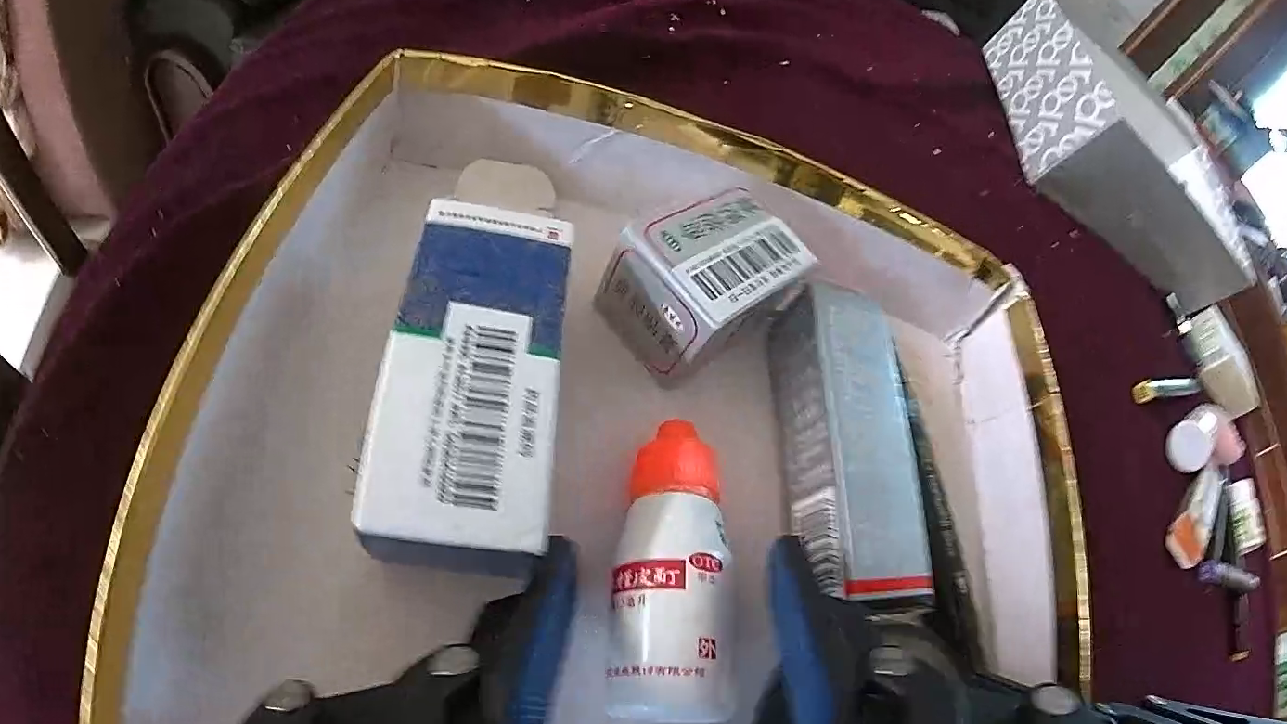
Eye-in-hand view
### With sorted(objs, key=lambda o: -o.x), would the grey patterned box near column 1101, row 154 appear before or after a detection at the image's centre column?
before

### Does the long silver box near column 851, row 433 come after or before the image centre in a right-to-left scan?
before

